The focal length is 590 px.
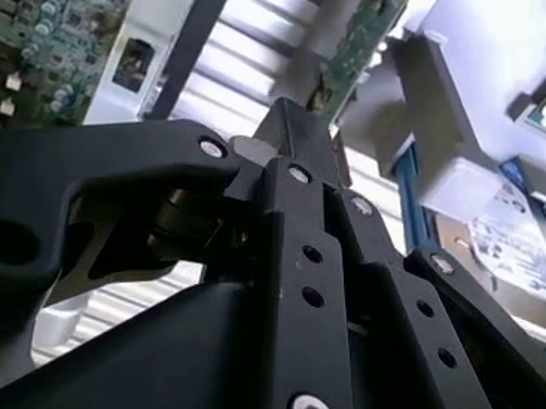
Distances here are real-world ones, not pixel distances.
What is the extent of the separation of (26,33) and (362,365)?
0.329 meters

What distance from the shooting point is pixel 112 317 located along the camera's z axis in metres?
0.538

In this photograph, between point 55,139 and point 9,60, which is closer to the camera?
point 55,139

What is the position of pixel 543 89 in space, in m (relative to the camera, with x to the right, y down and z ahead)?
(0.172, -0.073, 0.367)

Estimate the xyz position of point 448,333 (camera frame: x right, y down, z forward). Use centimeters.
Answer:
(2.7, 2.0, 9.2)

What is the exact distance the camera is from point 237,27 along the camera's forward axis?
36.0 cm

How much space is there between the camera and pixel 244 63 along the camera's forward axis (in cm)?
37.5

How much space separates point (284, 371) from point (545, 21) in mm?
339

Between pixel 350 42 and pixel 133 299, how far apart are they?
31.3cm

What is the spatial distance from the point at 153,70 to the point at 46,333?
0.155 meters

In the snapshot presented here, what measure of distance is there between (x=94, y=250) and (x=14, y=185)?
23 mm

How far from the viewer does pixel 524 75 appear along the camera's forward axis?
36.2 cm

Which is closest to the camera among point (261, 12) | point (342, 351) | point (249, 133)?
point (342, 351)

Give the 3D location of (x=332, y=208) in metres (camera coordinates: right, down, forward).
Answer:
(0.012, 0.001, 0.123)

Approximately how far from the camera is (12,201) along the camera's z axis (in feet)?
0.248

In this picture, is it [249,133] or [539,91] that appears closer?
[539,91]

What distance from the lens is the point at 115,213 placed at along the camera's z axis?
98mm

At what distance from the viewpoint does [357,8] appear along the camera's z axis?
0.325 meters

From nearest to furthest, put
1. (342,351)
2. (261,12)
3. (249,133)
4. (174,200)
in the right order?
(342,351), (174,200), (261,12), (249,133)

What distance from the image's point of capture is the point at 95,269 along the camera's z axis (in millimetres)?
101

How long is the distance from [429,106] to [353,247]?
0.687 feet

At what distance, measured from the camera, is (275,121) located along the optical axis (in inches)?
5.93

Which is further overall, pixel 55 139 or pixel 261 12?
pixel 261 12
